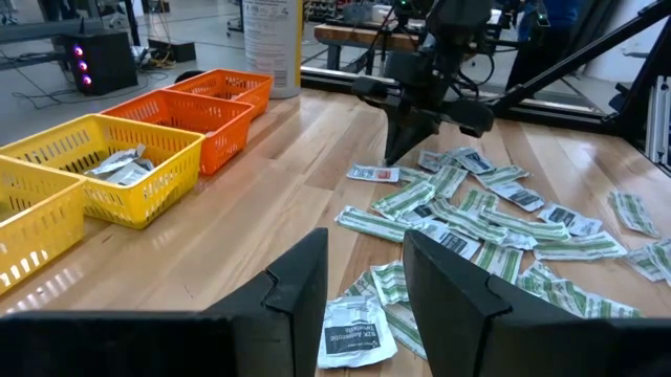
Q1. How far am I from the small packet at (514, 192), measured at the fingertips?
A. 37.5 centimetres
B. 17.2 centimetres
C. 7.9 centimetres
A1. A

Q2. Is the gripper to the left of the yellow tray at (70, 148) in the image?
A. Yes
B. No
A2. B

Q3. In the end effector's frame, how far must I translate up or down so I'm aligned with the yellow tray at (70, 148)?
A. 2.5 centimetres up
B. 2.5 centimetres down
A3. B

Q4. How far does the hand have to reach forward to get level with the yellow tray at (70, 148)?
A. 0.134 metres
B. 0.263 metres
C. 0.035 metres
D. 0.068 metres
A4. B

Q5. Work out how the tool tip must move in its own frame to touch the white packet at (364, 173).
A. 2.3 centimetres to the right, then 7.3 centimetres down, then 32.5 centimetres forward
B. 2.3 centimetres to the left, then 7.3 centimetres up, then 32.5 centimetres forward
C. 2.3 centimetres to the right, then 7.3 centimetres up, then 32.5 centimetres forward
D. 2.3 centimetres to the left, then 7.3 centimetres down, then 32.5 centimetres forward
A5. A

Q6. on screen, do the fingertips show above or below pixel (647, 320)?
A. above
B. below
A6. A

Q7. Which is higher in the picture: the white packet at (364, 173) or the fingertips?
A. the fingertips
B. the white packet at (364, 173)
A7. B

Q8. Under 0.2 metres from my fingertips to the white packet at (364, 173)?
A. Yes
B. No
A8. B

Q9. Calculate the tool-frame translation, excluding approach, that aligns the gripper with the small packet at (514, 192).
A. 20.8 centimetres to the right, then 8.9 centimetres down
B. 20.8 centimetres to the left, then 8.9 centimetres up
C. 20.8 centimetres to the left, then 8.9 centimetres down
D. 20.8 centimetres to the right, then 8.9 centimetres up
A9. A

